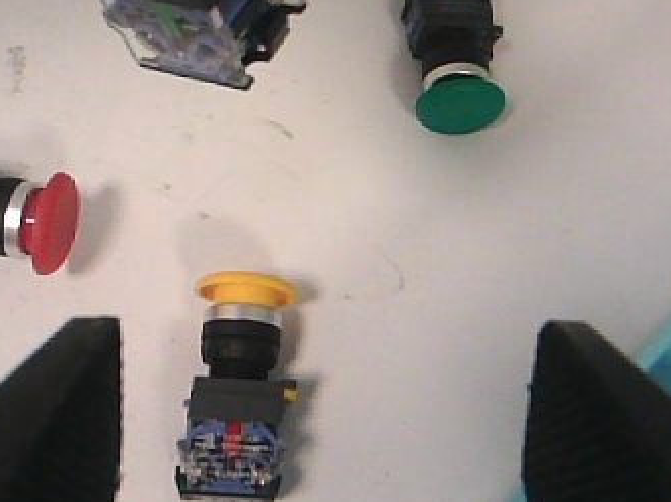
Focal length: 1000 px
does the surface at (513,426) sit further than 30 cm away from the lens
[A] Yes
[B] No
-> A
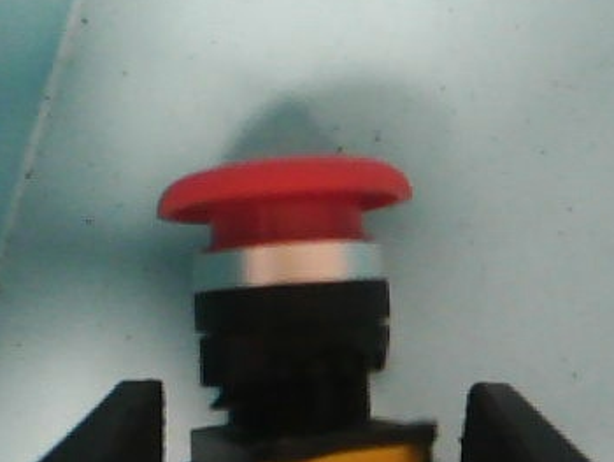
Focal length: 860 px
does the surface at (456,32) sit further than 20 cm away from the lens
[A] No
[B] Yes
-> A
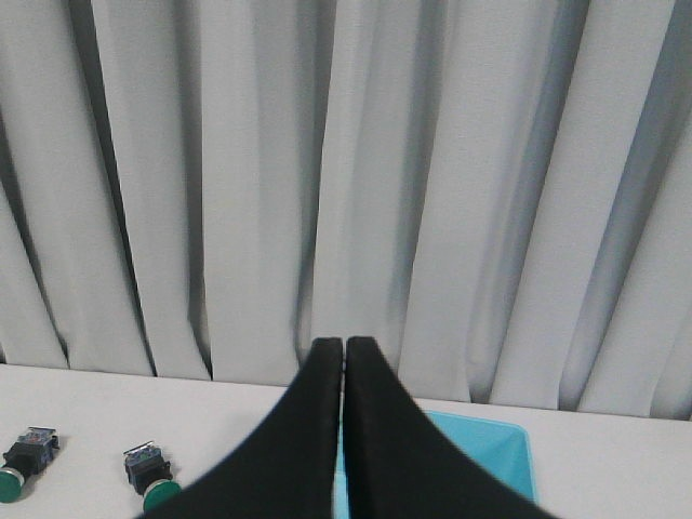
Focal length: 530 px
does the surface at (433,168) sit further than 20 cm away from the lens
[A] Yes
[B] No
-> A
